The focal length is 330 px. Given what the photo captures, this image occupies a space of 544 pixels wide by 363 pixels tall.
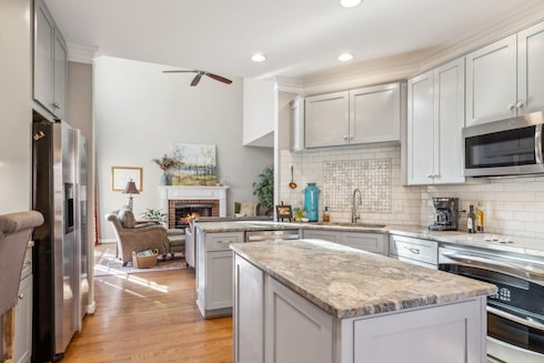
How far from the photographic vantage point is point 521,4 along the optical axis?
2.54 m

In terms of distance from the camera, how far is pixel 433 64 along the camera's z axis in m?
3.26

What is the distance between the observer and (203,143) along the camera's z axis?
29.7 feet

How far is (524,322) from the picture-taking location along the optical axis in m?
2.00

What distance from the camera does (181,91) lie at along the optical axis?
9025mm

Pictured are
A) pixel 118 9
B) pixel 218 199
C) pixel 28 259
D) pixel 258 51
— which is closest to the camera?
pixel 28 259

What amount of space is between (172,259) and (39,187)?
4.03 metres

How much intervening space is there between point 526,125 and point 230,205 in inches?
294

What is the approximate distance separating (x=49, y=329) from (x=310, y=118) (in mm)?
3150

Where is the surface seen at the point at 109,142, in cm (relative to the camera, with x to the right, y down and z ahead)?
(-406, -96, 824)

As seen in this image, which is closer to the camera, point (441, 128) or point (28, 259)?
point (28, 259)

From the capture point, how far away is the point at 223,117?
9.33m

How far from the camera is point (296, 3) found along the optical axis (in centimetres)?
256

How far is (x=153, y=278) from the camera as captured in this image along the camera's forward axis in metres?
4.69

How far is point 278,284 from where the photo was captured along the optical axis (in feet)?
4.59

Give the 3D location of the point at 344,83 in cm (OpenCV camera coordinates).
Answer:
(85, -114, 394)

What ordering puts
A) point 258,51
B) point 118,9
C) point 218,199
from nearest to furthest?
point 118,9, point 258,51, point 218,199

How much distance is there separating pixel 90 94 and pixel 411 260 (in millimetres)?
3370

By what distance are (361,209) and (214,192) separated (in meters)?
5.58

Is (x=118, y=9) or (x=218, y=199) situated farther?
(x=218, y=199)

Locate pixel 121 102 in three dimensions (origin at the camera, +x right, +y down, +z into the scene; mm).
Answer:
(-3837, -1995, 8469)

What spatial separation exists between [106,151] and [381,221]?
7.07m
